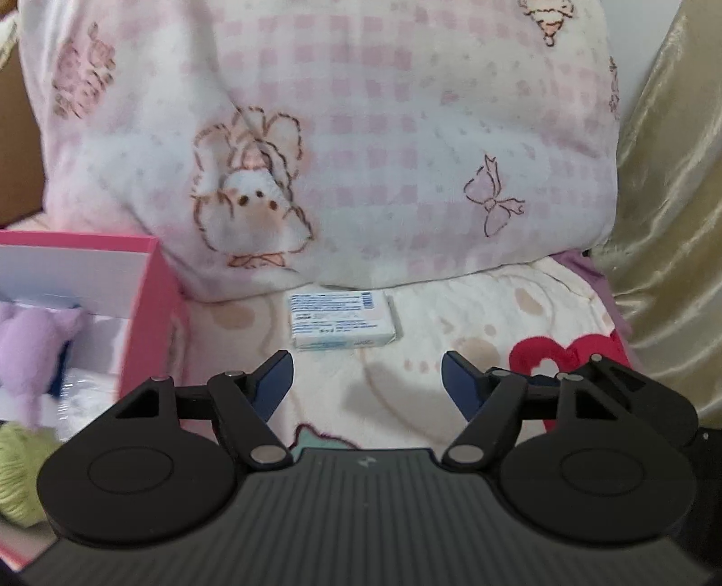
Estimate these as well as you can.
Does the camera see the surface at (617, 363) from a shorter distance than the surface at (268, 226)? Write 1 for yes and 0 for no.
1
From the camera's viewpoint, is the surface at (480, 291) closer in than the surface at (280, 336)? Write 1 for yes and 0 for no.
0
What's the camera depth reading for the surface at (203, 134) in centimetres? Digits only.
20.1
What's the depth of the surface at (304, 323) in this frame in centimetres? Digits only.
24.7
